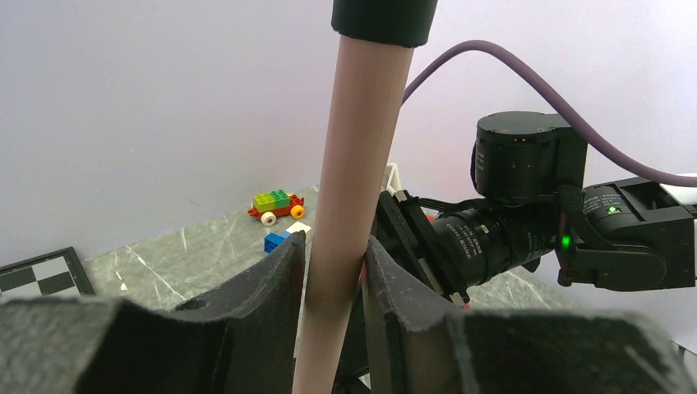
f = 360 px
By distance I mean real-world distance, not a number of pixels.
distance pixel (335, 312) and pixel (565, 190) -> About 192 millimetres.
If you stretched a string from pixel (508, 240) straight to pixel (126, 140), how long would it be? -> Approximately 532 millimetres.
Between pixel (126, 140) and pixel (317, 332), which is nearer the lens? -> It's pixel (317, 332).
